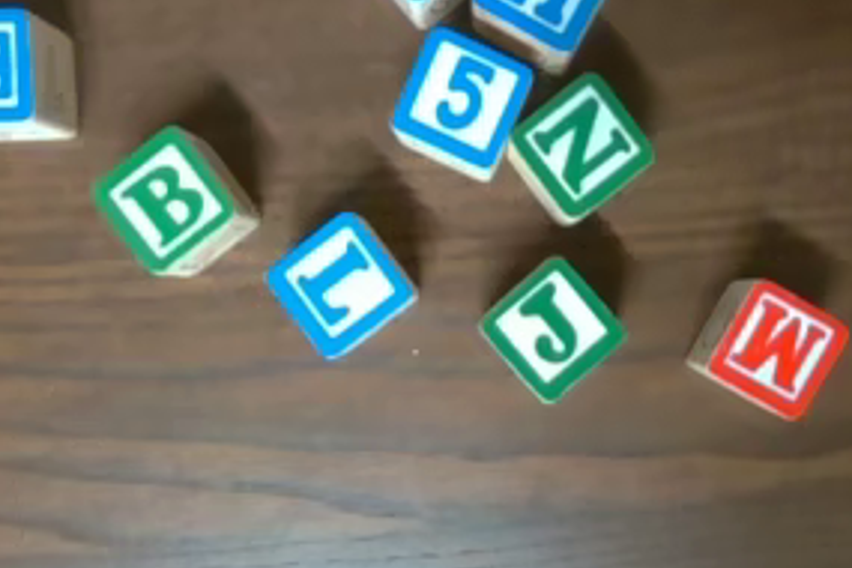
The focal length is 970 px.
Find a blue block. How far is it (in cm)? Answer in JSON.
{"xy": [342, 282], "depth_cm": 26.6}
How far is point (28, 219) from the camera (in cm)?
29.5
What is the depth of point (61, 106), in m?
0.28
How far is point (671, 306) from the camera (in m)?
0.30
